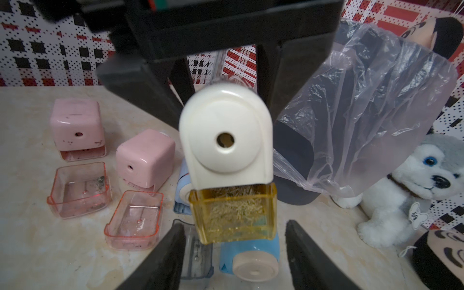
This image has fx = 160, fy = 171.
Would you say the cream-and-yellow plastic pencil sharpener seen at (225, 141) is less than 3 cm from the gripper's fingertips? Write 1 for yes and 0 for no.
0

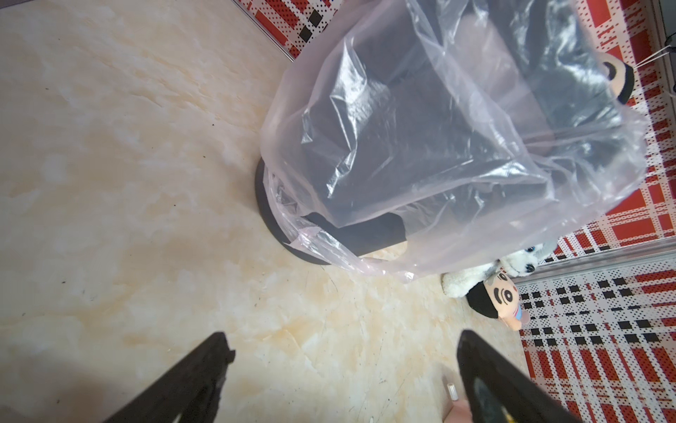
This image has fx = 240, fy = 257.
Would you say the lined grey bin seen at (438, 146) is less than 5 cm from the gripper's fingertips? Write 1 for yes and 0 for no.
0

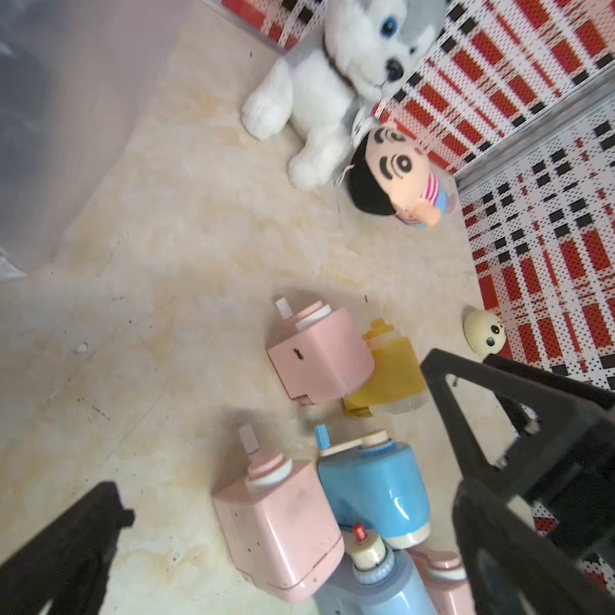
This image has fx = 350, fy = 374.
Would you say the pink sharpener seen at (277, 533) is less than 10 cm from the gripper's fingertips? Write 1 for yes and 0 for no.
0

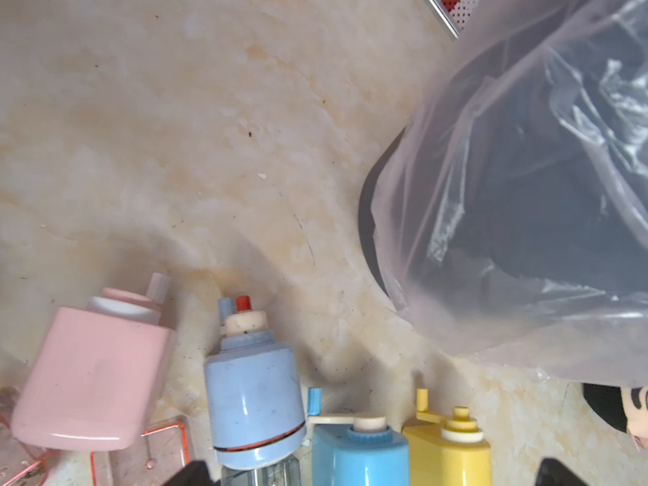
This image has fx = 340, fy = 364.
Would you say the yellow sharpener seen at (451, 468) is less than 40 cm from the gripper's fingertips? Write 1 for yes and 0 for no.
1

